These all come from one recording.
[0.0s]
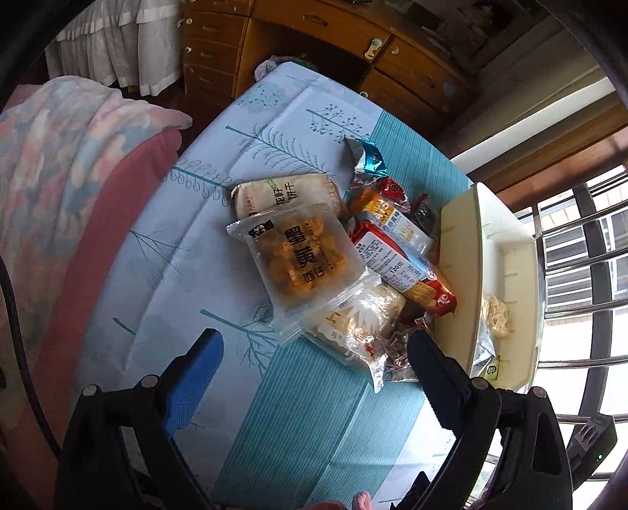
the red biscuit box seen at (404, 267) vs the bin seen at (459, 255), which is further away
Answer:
bin
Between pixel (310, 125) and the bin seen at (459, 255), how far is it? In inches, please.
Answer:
11.0
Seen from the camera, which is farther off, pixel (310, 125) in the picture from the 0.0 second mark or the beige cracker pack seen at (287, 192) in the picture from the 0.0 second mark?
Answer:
pixel (310, 125) in the picture from the 0.0 second mark
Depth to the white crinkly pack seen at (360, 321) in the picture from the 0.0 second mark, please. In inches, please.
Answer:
9.3
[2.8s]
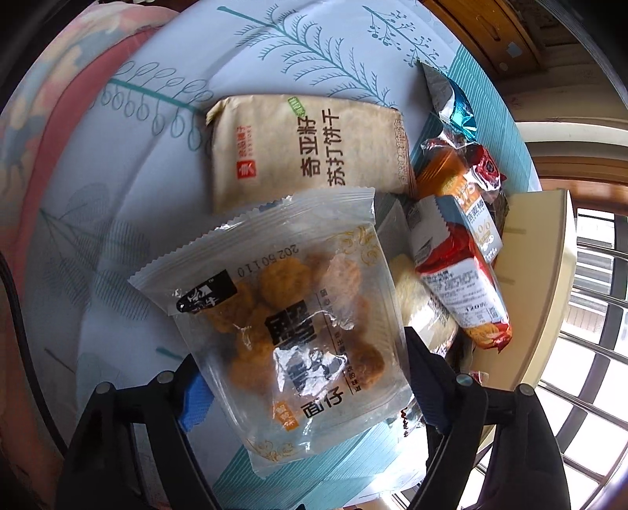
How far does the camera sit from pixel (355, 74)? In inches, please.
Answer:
5.0
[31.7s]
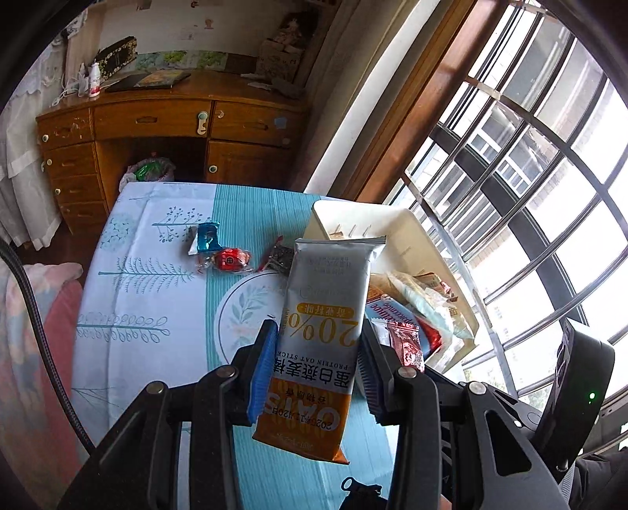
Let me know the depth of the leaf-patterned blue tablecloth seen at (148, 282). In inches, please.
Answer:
11.4
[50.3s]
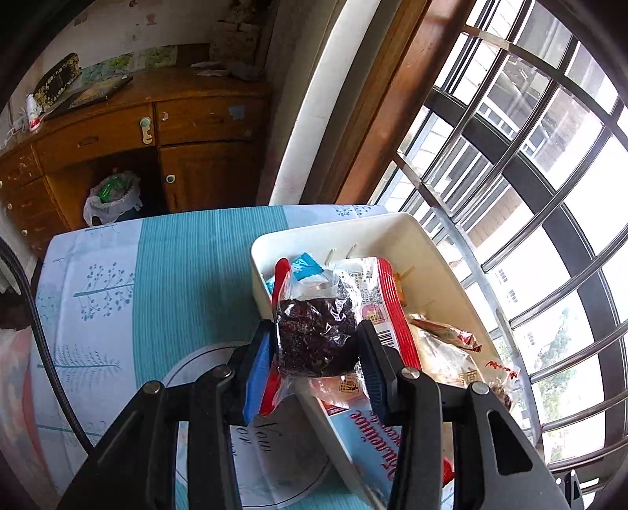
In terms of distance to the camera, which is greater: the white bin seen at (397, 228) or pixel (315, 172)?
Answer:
pixel (315, 172)
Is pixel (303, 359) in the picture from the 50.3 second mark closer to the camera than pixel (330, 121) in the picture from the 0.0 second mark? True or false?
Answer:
True
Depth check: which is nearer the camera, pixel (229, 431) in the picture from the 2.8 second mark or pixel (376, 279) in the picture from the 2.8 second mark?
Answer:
pixel (376, 279) in the picture from the 2.8 second mark
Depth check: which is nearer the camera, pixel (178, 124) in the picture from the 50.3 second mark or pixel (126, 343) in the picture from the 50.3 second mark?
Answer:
pixel (126, 343) in the picture from the 50.3 second mark
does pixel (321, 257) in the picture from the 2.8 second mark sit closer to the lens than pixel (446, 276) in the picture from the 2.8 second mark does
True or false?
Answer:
True
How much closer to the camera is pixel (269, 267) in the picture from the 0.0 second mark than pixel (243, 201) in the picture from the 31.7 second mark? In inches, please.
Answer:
9.3
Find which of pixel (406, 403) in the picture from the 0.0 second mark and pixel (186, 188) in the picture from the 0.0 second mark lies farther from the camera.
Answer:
pixel (406, 403) in the picture from the 0.0 second mark
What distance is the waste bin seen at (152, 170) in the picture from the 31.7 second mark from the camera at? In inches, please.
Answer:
37.9
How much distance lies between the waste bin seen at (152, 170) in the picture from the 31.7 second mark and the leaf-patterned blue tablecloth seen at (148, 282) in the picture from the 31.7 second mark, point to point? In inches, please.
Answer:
40.3
